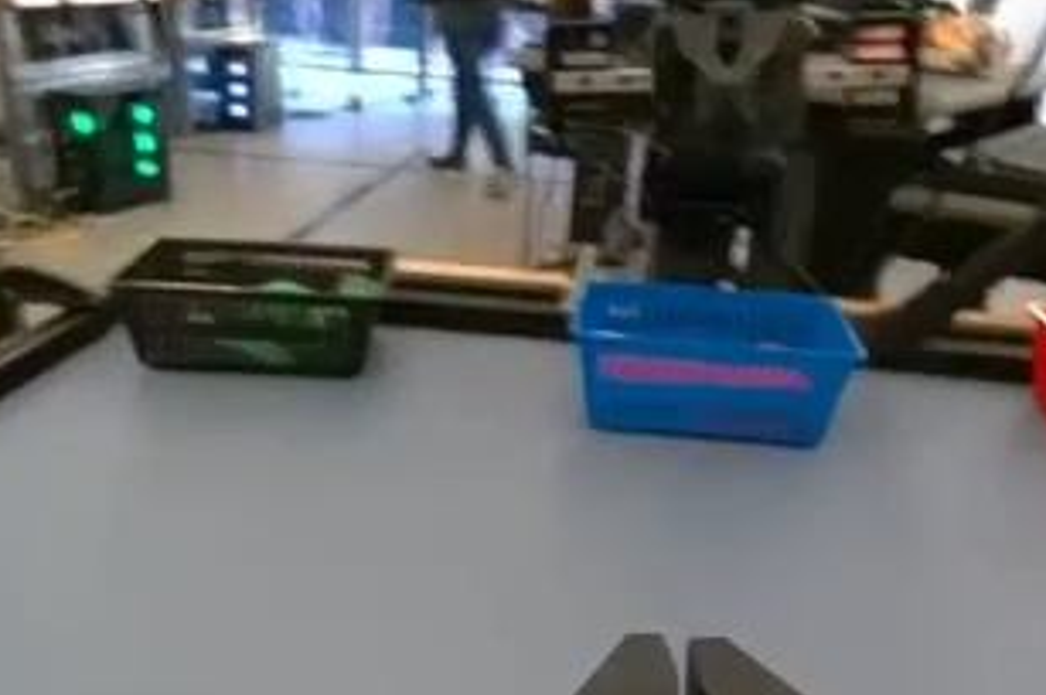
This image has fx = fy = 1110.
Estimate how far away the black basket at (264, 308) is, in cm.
60.9
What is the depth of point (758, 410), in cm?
58.7
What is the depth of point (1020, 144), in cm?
104.1
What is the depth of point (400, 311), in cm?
74.7
